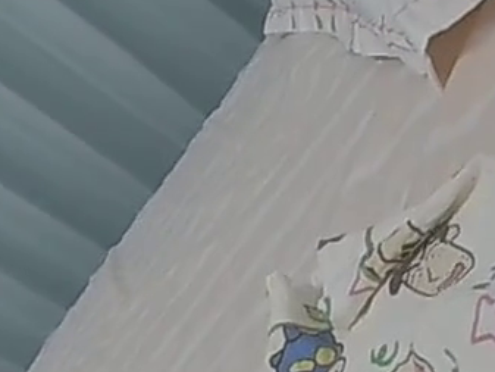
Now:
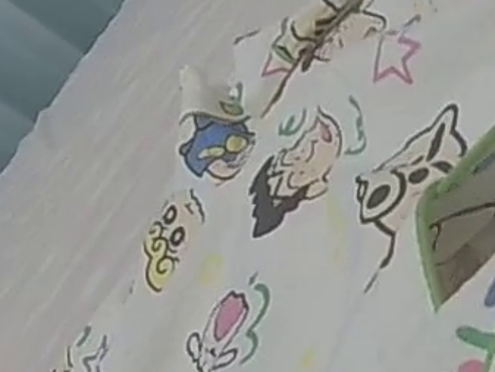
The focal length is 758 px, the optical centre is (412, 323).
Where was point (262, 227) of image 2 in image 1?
out of view
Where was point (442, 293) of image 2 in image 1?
out of view
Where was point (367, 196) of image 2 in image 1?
out of view
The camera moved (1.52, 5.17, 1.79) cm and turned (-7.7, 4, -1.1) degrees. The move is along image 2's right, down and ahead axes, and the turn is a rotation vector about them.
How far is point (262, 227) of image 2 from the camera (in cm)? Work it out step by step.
Match in image 1: out of view, so can't triangulate
Estimated depth ~ 29.2 cm
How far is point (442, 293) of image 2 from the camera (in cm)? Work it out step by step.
Match in image 1: out of view, so can't triangulate
Estimated depth ~ 15.4 cm
